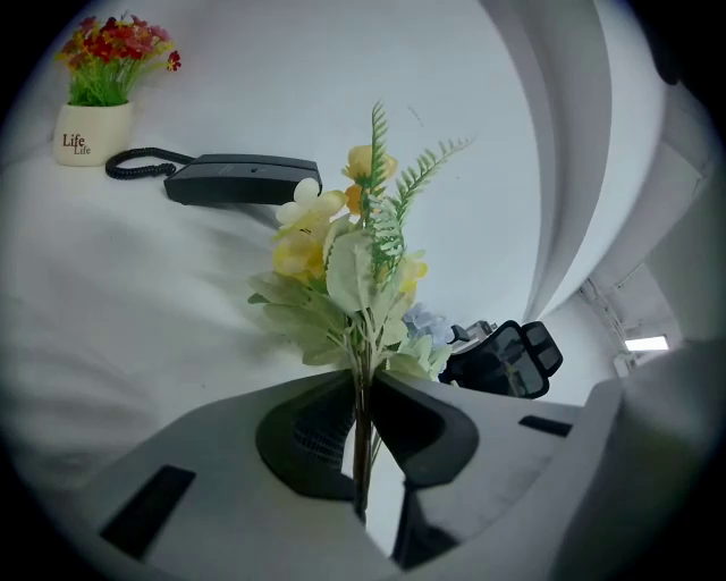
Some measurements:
1. Camera-to-pixel column 415, row 211 range?
A. 15.0 in
B. 30.6 in
A.
2. Camera-to-pixel column 413, row 218 range?
A. 7.8 in
B. 15.5 in
B.
3. Camera-to-pixel column 286, row 346 range?
A. 4.1 in
B. 5.9 in
B.
4. Camera-to-pixel column 435, row 226 range?
A. 34.2 in
B. 16.9 in
B.
5. Camera-to-pixel column 508, row 340 range?
A. 33.6 in
B. 64.1 in
A.
6. Camera-to-pixel column 216, row 362 range?
A. 3.9 in
B. 2.3 in
A.
